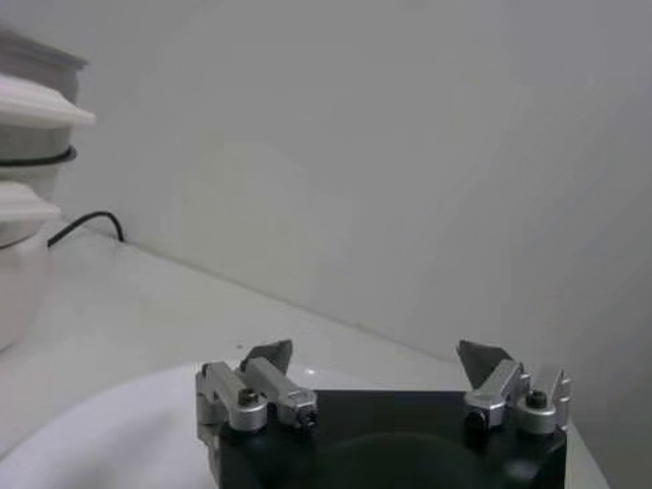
Q: Depth estimate for the surface at x=35, y=174, please. Answer in a sentence.
A: The surface at x=35, y=174 is at a depth of 30.0 centimeters.
Q: What distance is the surface at x=4, y=261 from the camera at? Answer in a sentence.
A: The z-distance from the camera to the surface at x=4, y=261 is 30.4 centimeters.
Q: Depth-wise, which is further back, the surface at x=440, y=210 or the surface at x=21, y=23? Answer in a sentence.
A: Between the surface at x=440, y=210 and the surface at x=21, y=23, the object deeper in the scene is the surface at x=21, y=23.
Q: How far is it from the surface at x=35, y=174 over to the surface at x=4, y=261? Answer in a sentence.
A: distance from the surface at x=35, y=174 to the surface at x=4, y=261 is roughly 6.2 centimeters
Q: nearer the camera? the surface at x=89, y=91 or the surface at x=523, y=245
Answer in a sentence.
A: Out of the surface at x=89, y=91 and the surface at x=523, y=245, closest to the camera is the surface at x=523, y=245.
Q: How much distance separates the camera from the surface at x=314, y=125? Answer in a sentence.
A: The distance from the camera to the surface at x=314, y=125 is 57.8 centimeters.
Q: In the actual world, the surface at x=21, y=23 is how far from the surface at x=440, y=210? Answer in a sentence.
A: The surface at x=21, y=23 and the surface at x=440, y=210 sit about 64.9 centimeters from each other.
Q: need distance the surface at x=523, y=245 to the surface at x=89, y=91
Answer in a sentence.
A: The surface at x=89, y=91 lies at a distance from the surface at x=523, y=245 of about 63.9 centimeters.
